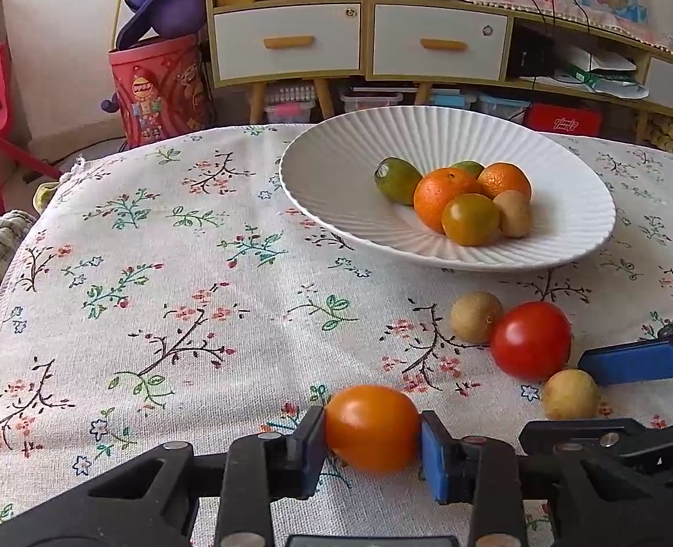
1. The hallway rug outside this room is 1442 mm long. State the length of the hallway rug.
1442 mm
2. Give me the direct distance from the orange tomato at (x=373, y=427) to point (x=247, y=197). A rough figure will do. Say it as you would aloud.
Twenty-one centimetres.
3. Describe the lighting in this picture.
Bright, soft indoor light
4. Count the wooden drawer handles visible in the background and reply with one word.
Two
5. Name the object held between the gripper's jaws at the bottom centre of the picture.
It is a small, shiny orange tomato-like fruit.
